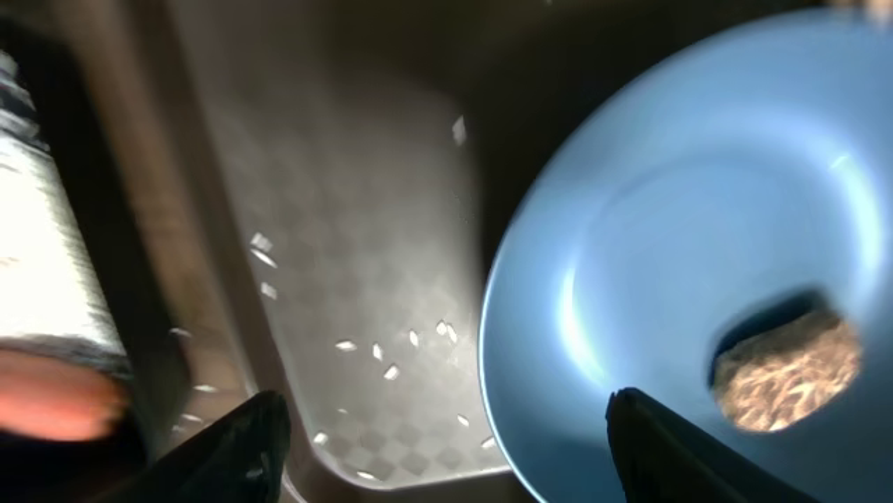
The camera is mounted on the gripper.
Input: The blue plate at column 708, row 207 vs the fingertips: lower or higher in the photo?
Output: Higher
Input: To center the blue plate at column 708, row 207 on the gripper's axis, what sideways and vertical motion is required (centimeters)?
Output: Right by 10.4 centimetres, then up by 0.9 centimetres
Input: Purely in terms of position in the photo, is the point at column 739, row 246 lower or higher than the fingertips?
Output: Higher
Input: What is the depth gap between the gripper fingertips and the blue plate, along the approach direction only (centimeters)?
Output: Around 10.0 centimetres
